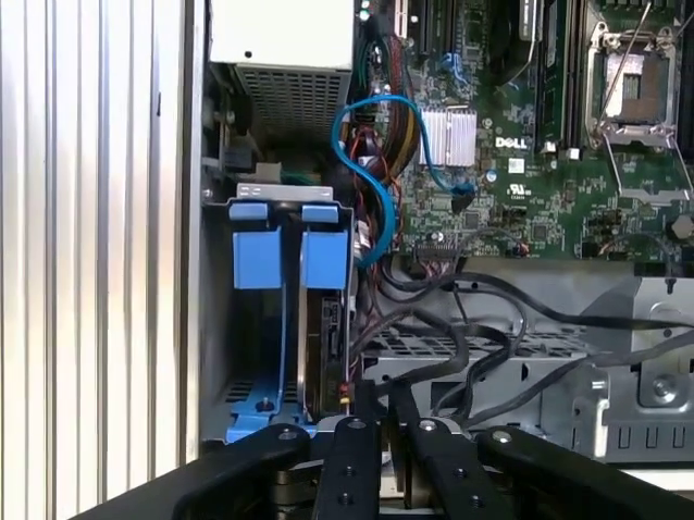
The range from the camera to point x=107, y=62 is 33.3 centimetres.
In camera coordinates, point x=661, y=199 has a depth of 32.4 centimetres.
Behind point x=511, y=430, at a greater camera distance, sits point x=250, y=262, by 9.1 centimetres.
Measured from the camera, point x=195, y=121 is 18.4 centimetres away.
